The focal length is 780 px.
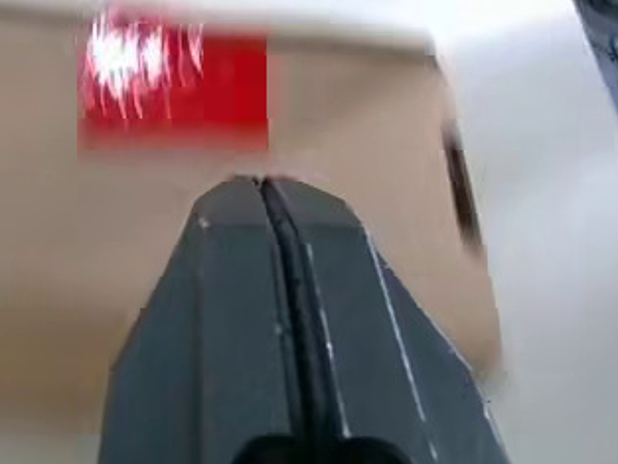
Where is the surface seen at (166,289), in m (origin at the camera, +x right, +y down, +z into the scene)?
(-0.013, 0.005, 0.071)

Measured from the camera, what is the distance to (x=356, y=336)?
2.58 inches

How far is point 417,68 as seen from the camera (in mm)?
217

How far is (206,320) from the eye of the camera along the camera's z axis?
2.54 inches

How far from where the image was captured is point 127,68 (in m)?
0.19

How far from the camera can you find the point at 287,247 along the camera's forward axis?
0.07 metres

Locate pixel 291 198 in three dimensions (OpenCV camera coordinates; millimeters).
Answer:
(-2, -4, 82)

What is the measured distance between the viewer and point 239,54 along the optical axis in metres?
0.20

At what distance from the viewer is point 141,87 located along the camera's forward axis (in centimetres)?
18.8

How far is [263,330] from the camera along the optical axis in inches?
2.55

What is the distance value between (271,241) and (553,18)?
0.31 meters
